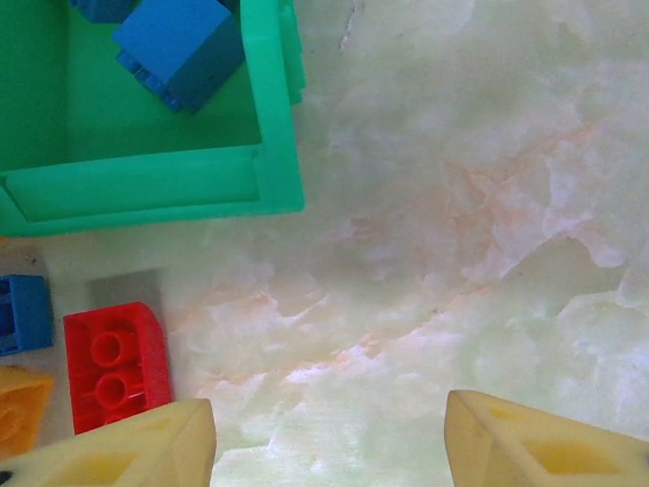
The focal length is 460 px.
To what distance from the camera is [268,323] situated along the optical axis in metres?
0.193

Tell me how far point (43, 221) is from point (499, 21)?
206 millimetres

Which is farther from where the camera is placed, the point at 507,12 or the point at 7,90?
the point at 507,12

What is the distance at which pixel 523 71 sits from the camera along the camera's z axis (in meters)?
0.195

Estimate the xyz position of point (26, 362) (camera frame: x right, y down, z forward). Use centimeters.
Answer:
(-13.3, 5.3, 20.0)

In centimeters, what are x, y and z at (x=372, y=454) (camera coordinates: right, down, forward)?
(1.9, 8.6, 18.4)

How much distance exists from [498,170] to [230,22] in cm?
12.5

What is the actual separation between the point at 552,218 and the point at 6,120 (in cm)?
21.9

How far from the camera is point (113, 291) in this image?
0.658 feet

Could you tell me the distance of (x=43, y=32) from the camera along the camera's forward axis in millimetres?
194

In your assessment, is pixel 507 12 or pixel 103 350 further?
pixel 507 12

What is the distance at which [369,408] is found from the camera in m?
0.186

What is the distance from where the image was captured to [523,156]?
192 mm

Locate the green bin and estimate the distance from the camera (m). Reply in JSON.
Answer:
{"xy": [118, 180], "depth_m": 0.160}

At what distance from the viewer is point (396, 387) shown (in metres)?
0.186

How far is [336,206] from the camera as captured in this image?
7.72 inches

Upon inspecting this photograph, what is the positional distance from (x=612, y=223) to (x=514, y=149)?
49 millimetres
